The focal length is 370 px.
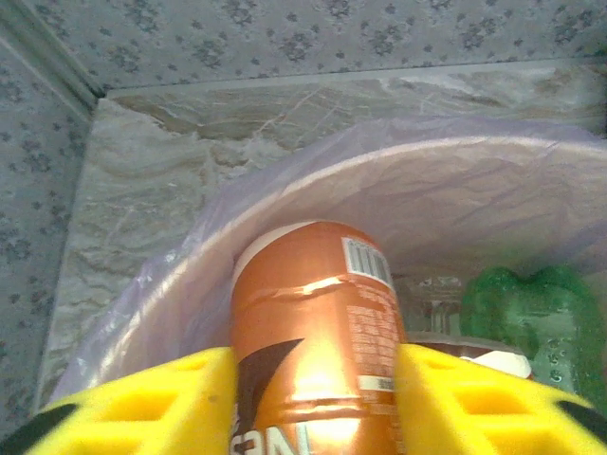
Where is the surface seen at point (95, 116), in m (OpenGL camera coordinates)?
(-0.298, 0.157, -0.515)

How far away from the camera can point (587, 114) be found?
45.7cm

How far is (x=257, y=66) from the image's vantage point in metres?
0.513

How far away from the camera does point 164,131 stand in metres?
0.497

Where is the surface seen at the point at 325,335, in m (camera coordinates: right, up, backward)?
(0.005, -0.032, -0.110)

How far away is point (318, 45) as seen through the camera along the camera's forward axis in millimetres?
481

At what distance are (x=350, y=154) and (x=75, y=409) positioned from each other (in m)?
0.116

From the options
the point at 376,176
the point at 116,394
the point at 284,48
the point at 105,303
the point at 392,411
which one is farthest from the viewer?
the point at 284,48

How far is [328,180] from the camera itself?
147 mm

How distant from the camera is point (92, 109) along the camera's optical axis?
0.530m

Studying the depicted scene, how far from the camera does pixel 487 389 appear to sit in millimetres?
69

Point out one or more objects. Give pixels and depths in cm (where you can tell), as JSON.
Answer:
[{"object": "orange-brown bottle", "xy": [313, 314], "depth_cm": 11.4}, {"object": "green bottle", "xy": [531, 323]}]

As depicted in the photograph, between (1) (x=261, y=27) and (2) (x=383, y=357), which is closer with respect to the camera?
(2) (x=383, y=357)

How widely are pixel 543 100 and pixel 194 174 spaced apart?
0.453 m

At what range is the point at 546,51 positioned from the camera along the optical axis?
49.5 centimetres

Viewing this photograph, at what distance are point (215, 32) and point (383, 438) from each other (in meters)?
0.488

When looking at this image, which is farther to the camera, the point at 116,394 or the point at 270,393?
the point at 270,393

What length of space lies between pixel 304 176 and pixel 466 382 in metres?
0.094
